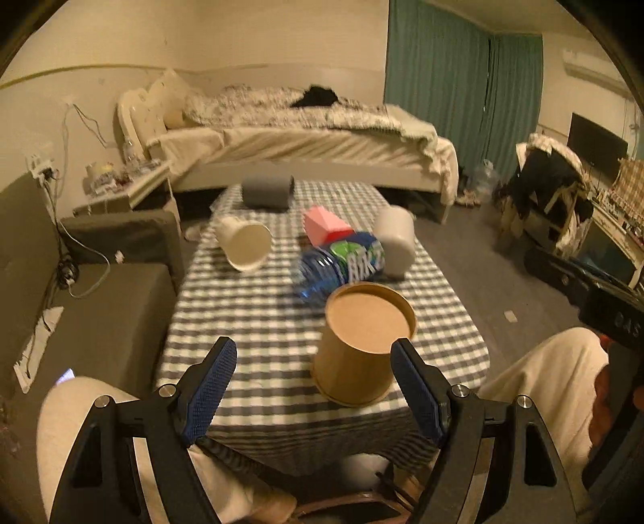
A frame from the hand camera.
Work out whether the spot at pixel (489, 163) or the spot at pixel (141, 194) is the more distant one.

spot at pixel (489, 163)

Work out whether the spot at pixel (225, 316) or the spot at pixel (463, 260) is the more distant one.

spot at pixel (463, 260)

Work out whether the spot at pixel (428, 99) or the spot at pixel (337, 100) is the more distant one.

spot at pixel (428, 99)

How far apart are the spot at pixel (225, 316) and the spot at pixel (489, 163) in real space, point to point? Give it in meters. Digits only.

2.80

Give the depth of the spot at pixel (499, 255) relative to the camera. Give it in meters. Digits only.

1.38

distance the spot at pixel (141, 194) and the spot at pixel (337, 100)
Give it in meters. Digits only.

1.65

